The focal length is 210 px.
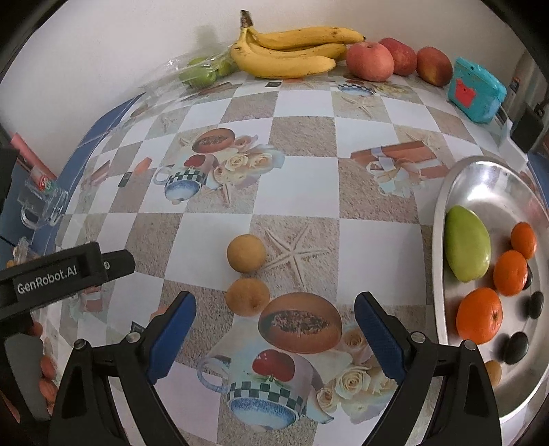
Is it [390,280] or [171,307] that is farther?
[390,280]

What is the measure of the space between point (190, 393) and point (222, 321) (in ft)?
0.210

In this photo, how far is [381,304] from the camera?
0.388 feet

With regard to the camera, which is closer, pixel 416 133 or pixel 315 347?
pixel 315 347

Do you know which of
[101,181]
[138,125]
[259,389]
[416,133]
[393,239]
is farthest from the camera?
[138,125]

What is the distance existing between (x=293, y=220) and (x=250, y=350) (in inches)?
3.77

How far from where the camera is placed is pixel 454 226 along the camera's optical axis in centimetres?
10.1

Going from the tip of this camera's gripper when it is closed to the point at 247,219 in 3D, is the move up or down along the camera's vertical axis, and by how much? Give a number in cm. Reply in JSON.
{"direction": "up", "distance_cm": 4.9}

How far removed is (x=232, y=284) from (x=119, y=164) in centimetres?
27.5

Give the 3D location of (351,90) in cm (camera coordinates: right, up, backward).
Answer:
(10.1, 18.9, -21.1)

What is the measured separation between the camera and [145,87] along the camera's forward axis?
0.269m

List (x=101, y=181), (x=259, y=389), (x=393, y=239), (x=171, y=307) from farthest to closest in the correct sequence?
1. (x=101, y=181)
2. (x=393, y=239)
3. (x=259, y=389)
4. (x=171, y=307)

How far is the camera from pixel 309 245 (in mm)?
144

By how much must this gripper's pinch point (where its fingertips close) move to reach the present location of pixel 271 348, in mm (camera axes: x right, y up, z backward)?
(-2, -35, 10)

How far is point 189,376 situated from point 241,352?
4.6 cm

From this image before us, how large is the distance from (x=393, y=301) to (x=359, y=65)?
294 mm

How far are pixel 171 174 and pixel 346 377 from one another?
240 mm

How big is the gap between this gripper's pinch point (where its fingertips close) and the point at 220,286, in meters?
0.041

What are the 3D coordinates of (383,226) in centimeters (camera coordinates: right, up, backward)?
(8.0, 0.7, -13.9)

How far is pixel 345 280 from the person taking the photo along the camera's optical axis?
130 mm

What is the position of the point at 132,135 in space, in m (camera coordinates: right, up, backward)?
(-0.235, 0.169, -0.265)

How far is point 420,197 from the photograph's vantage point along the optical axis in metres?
0.141

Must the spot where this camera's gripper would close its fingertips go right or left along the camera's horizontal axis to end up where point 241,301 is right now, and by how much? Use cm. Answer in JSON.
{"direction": "left", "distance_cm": 1.9}

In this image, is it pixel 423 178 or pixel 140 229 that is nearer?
pixel 423 178

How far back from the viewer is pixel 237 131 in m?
0.207

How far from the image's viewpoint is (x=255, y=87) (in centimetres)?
24.4

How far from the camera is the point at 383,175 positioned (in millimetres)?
155
